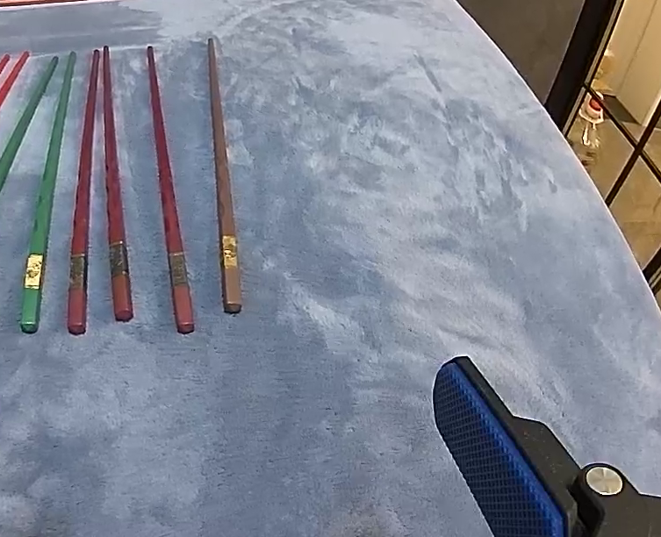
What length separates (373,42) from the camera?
417mm

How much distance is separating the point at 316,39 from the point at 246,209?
8.00 inches

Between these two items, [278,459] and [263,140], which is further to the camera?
[263,140]

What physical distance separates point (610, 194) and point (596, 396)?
1.086 metres

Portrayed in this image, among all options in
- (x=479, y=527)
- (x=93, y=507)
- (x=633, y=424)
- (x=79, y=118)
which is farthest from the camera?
(x=79, y=118)

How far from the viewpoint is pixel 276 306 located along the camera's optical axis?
238mm

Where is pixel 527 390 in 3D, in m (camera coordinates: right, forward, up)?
(0.091, 0.233, -0.056)

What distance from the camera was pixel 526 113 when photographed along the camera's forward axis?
389 mm

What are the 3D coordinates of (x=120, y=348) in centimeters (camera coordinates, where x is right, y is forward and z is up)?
(-8.5, 21.0, -3.4)

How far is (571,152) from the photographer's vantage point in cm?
36.7

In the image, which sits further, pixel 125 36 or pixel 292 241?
pixel 125 36

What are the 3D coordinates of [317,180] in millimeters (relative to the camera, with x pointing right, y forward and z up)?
(-7, 294, 48)

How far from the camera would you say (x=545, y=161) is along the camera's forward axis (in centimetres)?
35.0

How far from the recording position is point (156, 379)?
205mm

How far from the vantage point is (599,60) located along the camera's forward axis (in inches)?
44.86

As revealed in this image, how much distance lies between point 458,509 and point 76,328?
17.1cm

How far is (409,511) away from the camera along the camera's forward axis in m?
0.189

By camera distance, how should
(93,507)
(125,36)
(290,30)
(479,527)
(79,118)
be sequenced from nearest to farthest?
(93,507) < (479,527) < (79,118) < (125,36) < (290,30)

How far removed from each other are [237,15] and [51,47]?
6.18 inches

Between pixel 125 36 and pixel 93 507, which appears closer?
pixel 93 507

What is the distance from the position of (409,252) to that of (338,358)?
0.074m

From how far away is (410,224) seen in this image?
0.938 feet

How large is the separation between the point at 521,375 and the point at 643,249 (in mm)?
1649
